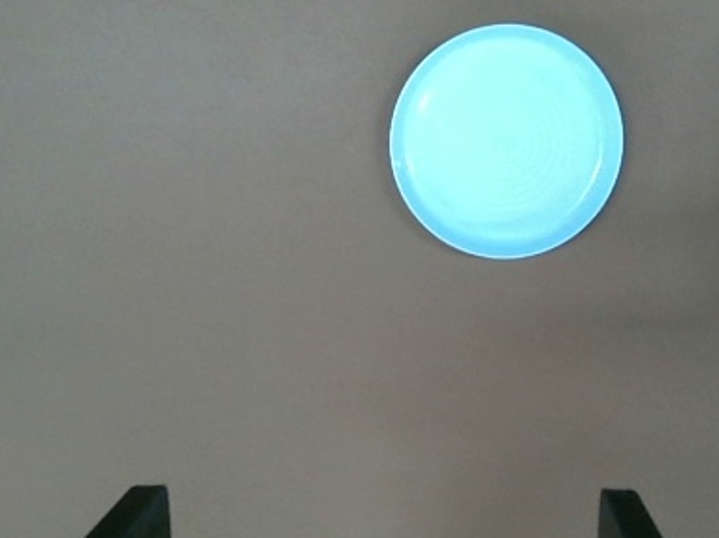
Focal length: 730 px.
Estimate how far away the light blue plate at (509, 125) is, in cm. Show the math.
Real size ≈ 18.5 cm
Edge pixels: (423, 224), (588, 59)
Size in pixels = √((588 - 423)² + (224 - 59)²) = 233 px
Depth = focal length × real size / size in pixels = 730 × 18.5 / 233 = 58.0 cm
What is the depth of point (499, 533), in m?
0.660
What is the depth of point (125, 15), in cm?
59.7
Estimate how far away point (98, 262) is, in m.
0.634
